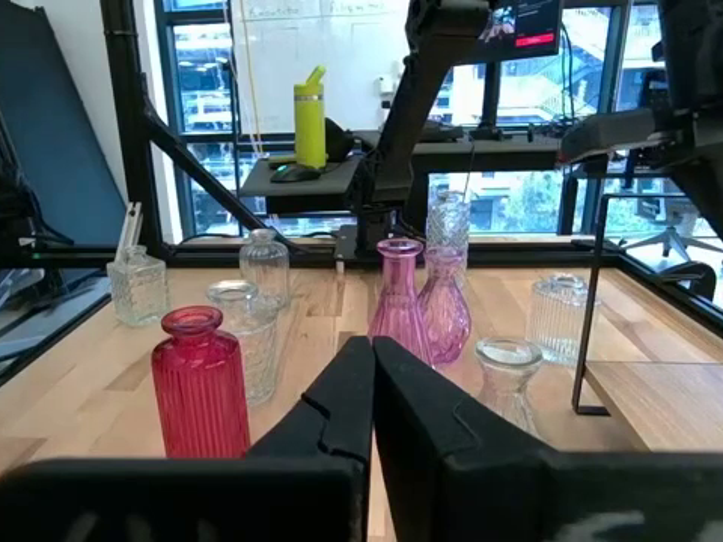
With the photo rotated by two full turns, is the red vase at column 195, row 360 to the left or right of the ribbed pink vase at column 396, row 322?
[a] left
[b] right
a

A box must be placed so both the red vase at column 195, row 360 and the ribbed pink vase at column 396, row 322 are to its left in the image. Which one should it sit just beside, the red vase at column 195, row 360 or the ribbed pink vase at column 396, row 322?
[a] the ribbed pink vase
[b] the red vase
a

